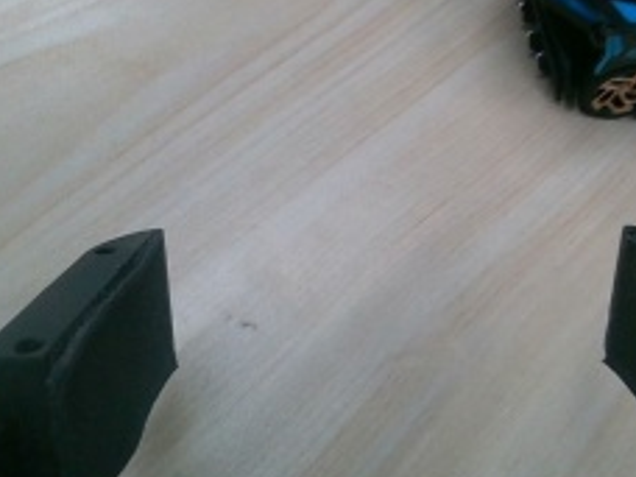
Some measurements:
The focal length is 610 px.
> In terms of distance to the camera, which is greater: the surface at (129,266) or the surface at (403,453)?
Of the surface at (129,266) and the surface at (403,453), the one sitting further away is the surface at (403,453).
> Judge whether the surface at (450,140) lies more than 76 millimeters away from the camera.
Yes.
> distance the surface at (129,266) and the surface at (299,344)
(Unit: mm)
Going straight from the surface at (129,266) to the surface at (299,344) covers 53 millimeters.
> Checking: how far is the surface at (464,417) from my camera right now, in mm?
The estimated depth of the surface at (464,417) from the camera is 126 millimeters.
> What's the range from the camera to the surface at (299,344), in mm?
The distance from the camera to the surface at (299,344) is 128 millimeters.
> If I'm looking through this camera, how far away is the surface at (564,344), in mm?
From the lens, the surface at (564,344) is about 137 millimeters away.
